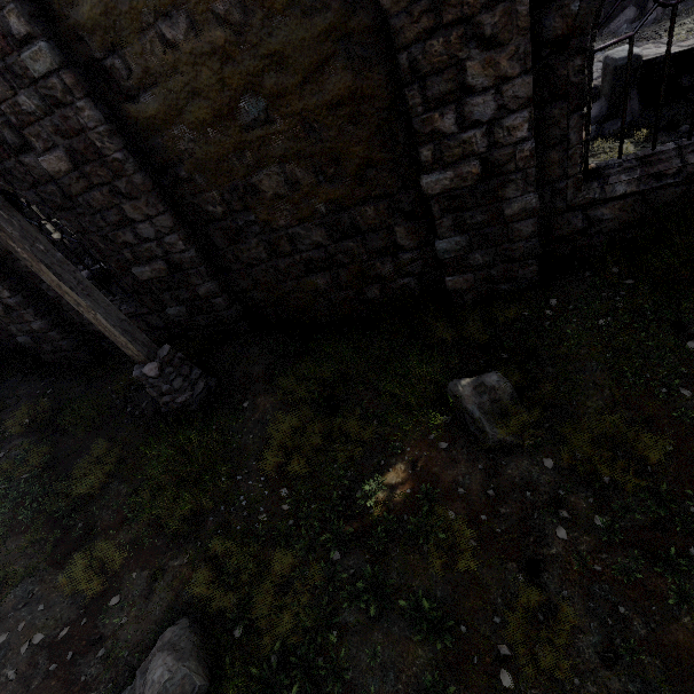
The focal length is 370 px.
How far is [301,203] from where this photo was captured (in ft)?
18.4

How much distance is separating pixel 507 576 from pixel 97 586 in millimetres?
4945

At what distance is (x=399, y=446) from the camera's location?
16.7 feet

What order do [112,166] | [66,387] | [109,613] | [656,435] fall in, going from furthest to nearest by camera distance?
1. [66,387]
2. [112,166]
3. [109,613]
4. [656,435]

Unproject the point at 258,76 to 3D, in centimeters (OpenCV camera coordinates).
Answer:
(-111, -339, 451)

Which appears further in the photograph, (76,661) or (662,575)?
(76,661)

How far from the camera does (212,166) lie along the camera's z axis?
214 inches

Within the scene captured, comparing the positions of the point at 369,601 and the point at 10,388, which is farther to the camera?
the point at 10,388

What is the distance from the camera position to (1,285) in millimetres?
7572

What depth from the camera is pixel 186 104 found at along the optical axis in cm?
488

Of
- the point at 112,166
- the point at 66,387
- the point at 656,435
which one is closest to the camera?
the point at 656,435

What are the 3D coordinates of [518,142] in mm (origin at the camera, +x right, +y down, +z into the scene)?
(2027, -2427, 4310)

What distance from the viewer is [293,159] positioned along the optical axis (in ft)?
17.0

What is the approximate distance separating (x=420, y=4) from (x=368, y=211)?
7.93 ft

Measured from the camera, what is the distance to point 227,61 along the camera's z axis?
175 inches

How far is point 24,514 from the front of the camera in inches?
224

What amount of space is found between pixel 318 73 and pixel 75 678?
7471mm

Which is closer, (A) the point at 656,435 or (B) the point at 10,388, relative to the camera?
(A) the point at 656,435

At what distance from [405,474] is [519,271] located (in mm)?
3409

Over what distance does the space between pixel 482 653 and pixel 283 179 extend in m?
6.08

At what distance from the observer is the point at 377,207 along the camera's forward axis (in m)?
5.50

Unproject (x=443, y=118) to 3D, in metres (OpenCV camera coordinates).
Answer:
(1.14, -2.69, 4.26)

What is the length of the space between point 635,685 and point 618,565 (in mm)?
865
